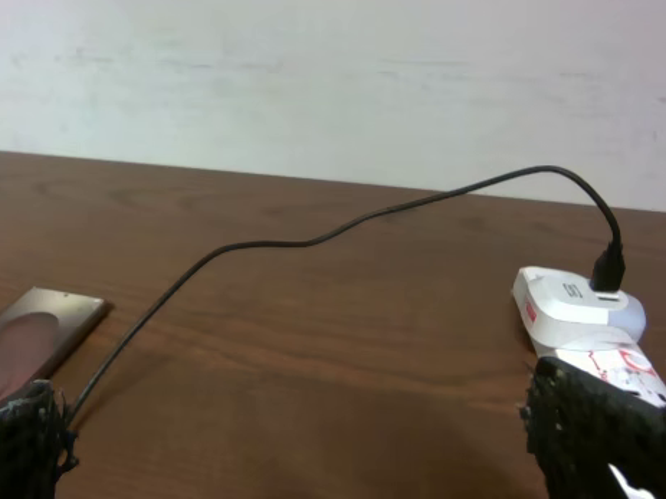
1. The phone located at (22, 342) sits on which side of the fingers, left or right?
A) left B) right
A) left
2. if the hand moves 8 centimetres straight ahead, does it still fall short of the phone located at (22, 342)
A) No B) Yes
B) Yes
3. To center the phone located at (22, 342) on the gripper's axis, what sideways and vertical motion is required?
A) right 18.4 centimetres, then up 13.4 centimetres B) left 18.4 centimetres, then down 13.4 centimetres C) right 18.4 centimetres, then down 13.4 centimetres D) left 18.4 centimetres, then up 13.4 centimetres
B) left 18.4 centimetres, then down 13.4 centimetres
